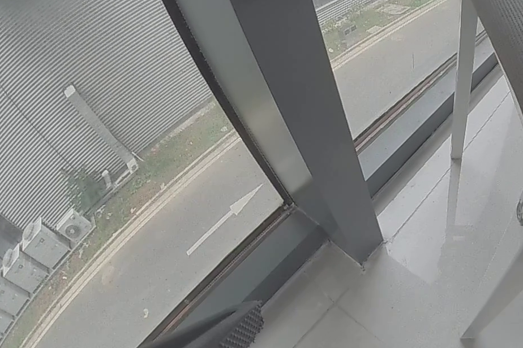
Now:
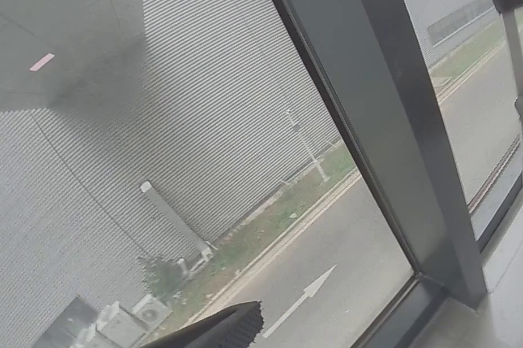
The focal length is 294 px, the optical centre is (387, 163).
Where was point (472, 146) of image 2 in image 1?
[391, 43]
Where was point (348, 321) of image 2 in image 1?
[186, 264]
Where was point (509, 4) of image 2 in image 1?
out of view
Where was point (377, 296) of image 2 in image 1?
[228, 234]
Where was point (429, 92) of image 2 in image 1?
out of view
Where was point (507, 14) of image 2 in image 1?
out of view
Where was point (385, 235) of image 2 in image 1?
[235, 149]
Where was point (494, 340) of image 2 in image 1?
[379, 311]
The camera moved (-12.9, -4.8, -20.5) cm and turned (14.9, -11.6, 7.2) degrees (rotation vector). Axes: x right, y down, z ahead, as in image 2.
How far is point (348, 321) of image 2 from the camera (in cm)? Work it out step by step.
Same point in image 1: (186, 264)
Lens distortion: too large to triangulate
Depth by eye ~ 60.6 cm
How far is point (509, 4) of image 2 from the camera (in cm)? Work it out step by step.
Same point in image 1: out of view, so can't triangulate
Depth by eye ~ 45.9 cm
